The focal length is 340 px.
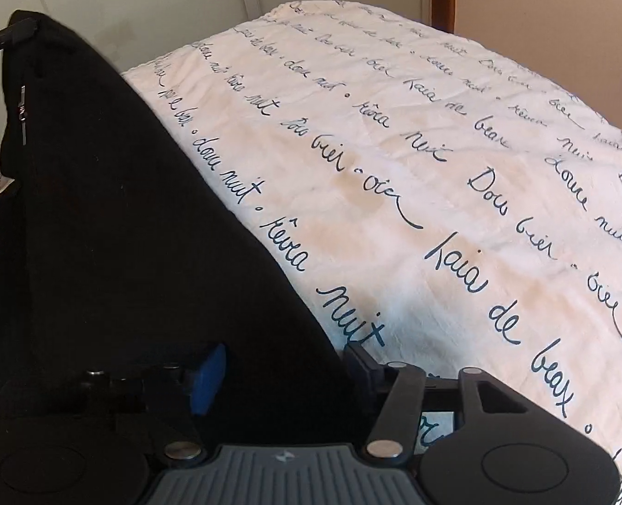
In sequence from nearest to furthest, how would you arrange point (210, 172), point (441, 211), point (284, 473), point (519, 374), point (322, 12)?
point (284, 473), point (519, 374), point (441, 211), point (210, 172), point (322, 12)

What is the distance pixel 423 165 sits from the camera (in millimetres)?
230

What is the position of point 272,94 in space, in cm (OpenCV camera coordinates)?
(-3.6, -15.6, 31.4)

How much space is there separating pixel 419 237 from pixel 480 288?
4.7 centimetres

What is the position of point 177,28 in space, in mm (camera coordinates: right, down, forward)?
(-306, -542, 652)

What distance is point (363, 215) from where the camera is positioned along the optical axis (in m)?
0.209

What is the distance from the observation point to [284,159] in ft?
0.823

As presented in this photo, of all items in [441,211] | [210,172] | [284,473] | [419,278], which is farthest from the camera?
[210,172]

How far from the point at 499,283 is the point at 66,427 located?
19.7cm

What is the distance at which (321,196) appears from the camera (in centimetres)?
22.3

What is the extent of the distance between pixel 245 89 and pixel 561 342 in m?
0.348

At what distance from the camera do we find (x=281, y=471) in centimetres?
5.0

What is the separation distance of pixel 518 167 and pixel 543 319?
0.399 ft

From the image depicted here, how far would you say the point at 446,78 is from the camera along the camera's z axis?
0.308m

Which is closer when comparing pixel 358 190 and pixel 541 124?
pixel 358 190

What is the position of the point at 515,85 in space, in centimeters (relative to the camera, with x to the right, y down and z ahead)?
(22.8, -18.5, 29.9)

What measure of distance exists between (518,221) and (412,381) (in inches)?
6.33

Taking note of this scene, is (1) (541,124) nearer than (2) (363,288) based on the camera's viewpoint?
No

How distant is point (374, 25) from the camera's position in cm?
41.1

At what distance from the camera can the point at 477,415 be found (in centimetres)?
6.5

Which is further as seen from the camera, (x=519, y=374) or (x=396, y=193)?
(x=396, y=193)

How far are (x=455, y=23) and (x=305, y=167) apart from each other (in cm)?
131.5

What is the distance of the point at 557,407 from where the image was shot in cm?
12.7
